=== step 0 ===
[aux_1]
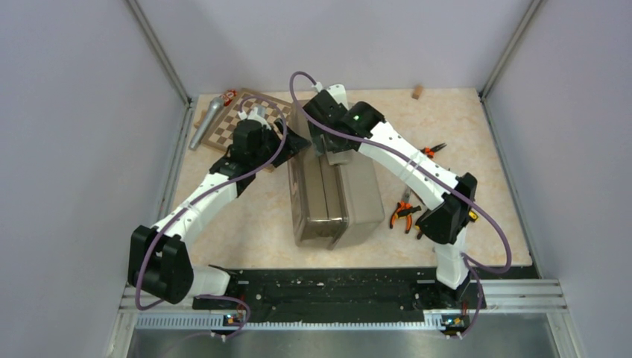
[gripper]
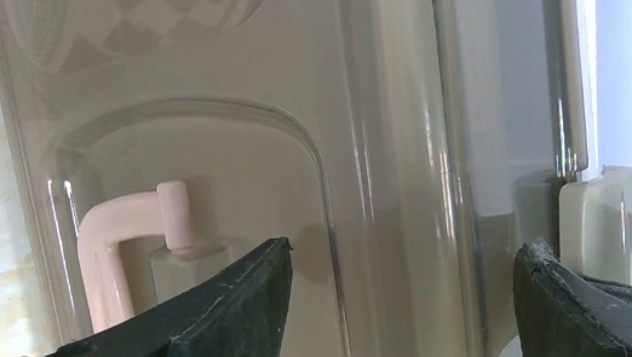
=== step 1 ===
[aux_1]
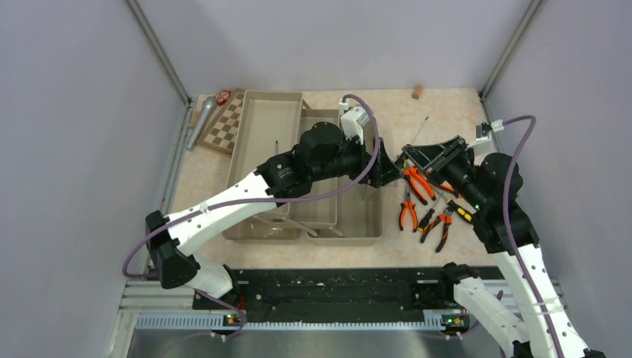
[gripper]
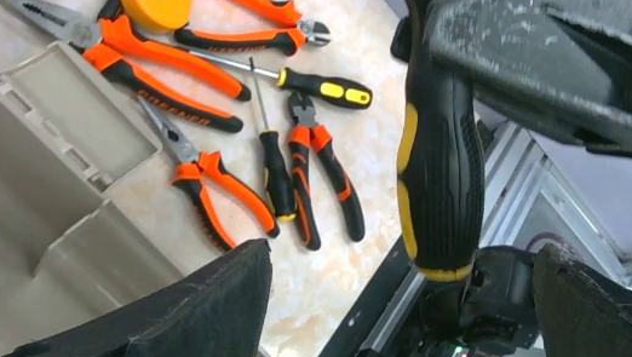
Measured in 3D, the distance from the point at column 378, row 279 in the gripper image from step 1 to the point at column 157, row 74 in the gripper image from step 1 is 28.2 cm.
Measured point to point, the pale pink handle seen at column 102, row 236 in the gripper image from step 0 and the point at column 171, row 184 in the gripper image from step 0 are 3.8 cm apart.
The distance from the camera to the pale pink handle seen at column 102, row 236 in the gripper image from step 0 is 21.0 cm.
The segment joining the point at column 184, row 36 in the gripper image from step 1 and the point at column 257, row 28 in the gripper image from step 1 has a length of 8.4 cm.
